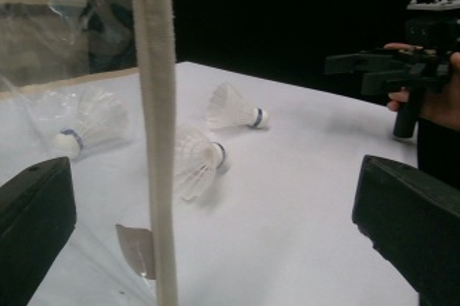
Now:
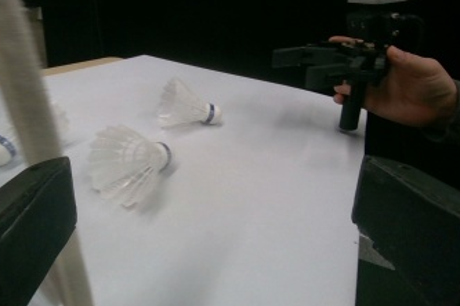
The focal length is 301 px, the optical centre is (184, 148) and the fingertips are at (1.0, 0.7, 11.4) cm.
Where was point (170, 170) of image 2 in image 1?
[223, 169]
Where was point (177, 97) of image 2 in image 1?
[227, 101]
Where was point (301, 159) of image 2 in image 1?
[353, 164]
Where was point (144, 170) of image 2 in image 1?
[200, 167]
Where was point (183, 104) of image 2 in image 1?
[231, 108]
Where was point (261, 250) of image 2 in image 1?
[319, 247]
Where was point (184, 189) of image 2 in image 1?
[238, 187]
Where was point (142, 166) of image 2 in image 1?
[198, 164]
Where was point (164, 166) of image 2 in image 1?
[219, 164]
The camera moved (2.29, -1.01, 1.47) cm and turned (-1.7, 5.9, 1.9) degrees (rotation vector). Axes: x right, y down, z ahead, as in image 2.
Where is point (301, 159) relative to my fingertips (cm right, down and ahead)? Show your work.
Match in image 1: (353, 164)
Lens distortion: small, but the parallax is too slight for a reliable depth
Depth by eye ≈ 34.6 cm
Right of the camera ≈ 13.6 cm
Down from the camera ≈ 1.2 cm
From the fingertips = (right, down, depth) - fingertips = (13.6, 1.2, 34.6) - (1.0, 0.7, 11.4) = (12.6, 0.5, 23.2) cm
If I closed now, would that point be between the fingertips? no
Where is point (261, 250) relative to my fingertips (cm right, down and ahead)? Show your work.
Match in image 1: (319, 247)
Lens distortion: small
Corrected for the turn = (319, 247) rotated by (1.7, -5.9, -1.9) degrees = (285, 230)
Disparity in x = 285 - 261 = 24 px
Pixels from centre = 285 - 184 = 101 px
Depth = (focal length × move right - pixels from centre × move ahead) / disparity = (301 × 2.29 - 101 × 1.47) / 24 = (689.29 - 148.47) / 24 = 540.82 / 24 = 22.5 cm
Right of the camera = (x - centre x) × depth / focal length = (261 - 184) × 22.5 / 301 = 5.8 cm
Down from the camera = (y - centre y) × depth / focal length = (250 - 148) × 22.5 / 301 = 7.6 cm
From the fingertips = (right, down, depth) - fingertips = (5.8, 7.6, 22.5) - (1.0, 0.7, 11.4) = (4.8, 6.9, 11.1) cm
If I closed now, would that point be between the fingertips? no
